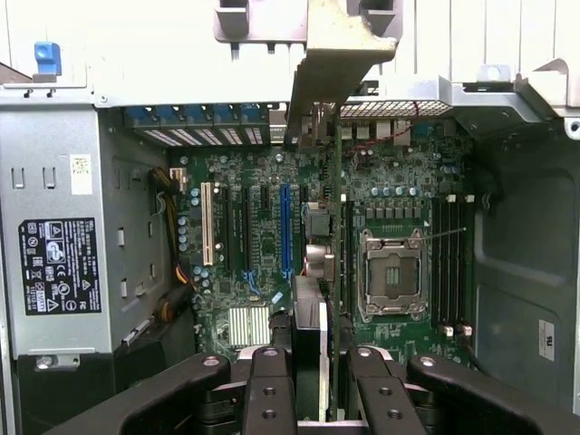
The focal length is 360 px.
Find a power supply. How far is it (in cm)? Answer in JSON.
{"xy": [60, 263], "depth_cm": 23.4}
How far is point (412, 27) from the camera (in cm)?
39.3
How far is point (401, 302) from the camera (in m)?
0.387
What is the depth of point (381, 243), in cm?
38.3
